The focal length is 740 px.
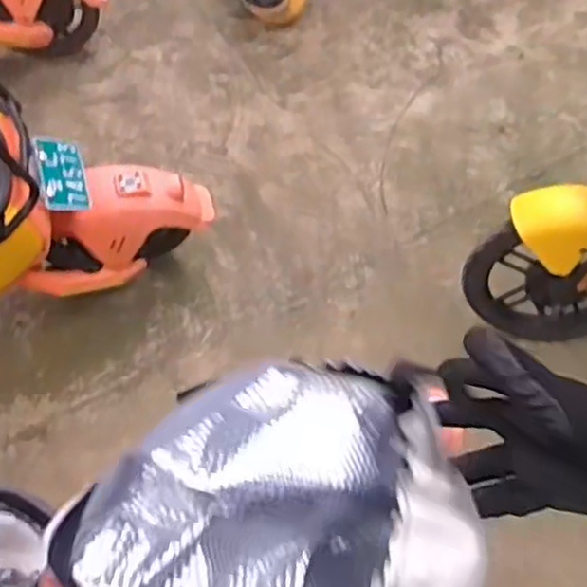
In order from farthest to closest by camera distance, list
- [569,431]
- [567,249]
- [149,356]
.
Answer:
1. [149,356]
2. [567,249]
3. [569,431]

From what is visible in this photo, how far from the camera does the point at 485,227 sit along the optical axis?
1908 mm

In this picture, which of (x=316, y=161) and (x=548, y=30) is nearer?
(x=316, y=161)

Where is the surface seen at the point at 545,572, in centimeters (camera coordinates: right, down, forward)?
(47.6, 52.7, 138.9)

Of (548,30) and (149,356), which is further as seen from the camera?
(548,30)

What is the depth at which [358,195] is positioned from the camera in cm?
200.1

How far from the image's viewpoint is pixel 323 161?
6.766 feet

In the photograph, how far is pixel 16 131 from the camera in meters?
1.273

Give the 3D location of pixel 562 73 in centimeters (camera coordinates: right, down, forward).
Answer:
(78.4, -64.0, 217.4)

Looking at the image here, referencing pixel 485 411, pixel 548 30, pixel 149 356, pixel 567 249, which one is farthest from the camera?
pixel 548 30

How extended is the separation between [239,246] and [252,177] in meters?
0.229

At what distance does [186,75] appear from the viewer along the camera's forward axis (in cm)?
225.0

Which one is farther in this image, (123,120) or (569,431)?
(123,120)

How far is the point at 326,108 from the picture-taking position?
7.075 ft

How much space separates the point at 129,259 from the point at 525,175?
107.6cm

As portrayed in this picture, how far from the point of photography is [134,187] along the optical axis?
5.011 feet

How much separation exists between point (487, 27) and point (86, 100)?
123.9 cm

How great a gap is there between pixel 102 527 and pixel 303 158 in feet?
5.668

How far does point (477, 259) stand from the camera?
158.3 cm

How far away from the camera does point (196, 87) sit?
221.8 centimetres

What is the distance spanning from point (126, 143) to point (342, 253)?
0.710 metres

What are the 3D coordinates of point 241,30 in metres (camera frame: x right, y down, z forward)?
(-0.166, -0.830, 2.342)

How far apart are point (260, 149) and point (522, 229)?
850 mm
